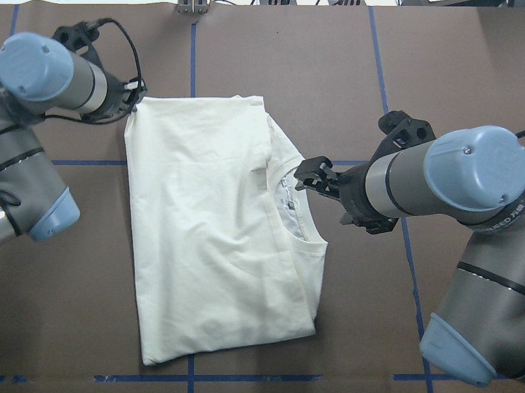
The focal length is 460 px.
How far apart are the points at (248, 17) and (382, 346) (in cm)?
74.5
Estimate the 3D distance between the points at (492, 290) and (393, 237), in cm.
41.2
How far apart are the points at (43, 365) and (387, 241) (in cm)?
64.9
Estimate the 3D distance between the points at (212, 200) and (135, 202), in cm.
14.5
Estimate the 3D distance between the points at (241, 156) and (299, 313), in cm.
32.1
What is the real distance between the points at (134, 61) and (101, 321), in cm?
55.4
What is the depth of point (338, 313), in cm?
79.6
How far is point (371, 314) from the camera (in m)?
0.79
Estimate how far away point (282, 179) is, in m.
0.88
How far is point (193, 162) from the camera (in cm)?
89.5
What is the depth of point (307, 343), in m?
0.78
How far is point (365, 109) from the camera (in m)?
0.94
